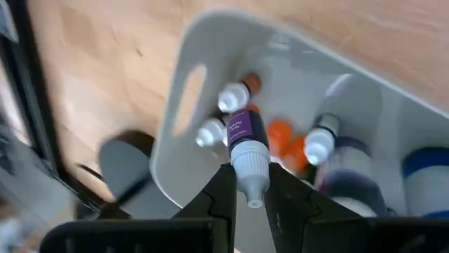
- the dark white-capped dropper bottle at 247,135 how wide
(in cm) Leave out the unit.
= 1.6
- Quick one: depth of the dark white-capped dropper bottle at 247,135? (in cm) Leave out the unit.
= 10.2
